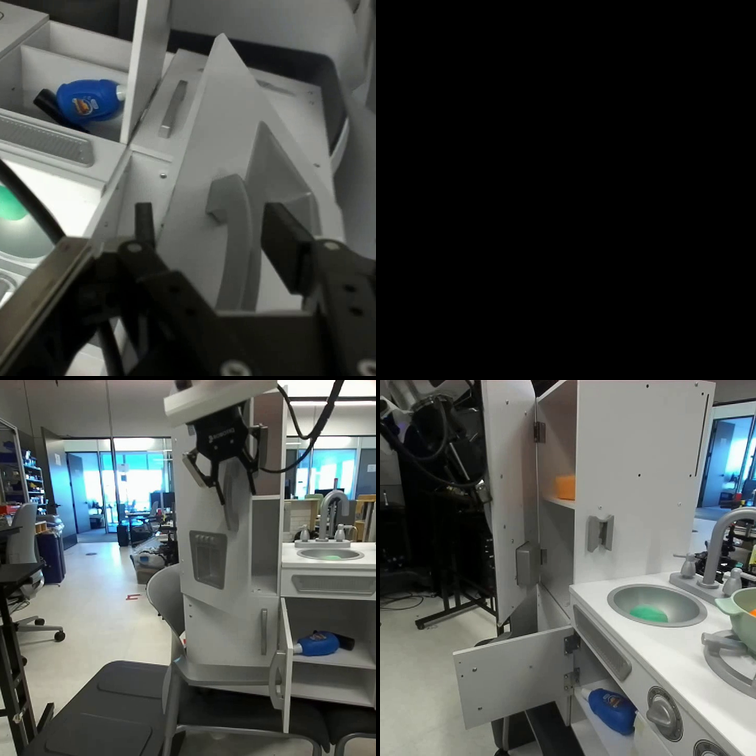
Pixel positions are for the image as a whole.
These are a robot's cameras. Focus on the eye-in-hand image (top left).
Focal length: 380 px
The nearer to the camera, of the surface at x=60, y=341 and the surface at x=351, y=42, is the surface at x=60, y=341.
The camera sees the surface at x=313, y=60 at a depth of 0.673 m.
Seen from the camera, the surface at x=158, y=98 lies at a depth of 0.529 m.
The distance from the camera to the surface at x=214, y=340 is 0.077 m.
The distance of the surface at x=189, y=335 from the surface at x=351, y=42 is about 0.499 m.
The camera is separated from the surface at x=189, y=335 by 0.079 m.
The distance between the lens and the surface at x=334, y=301 is 0.096 m.
The Euclidean distance from the surface at x=214, y=340 to the surface at x=158, y=98 measures 0.480 m.
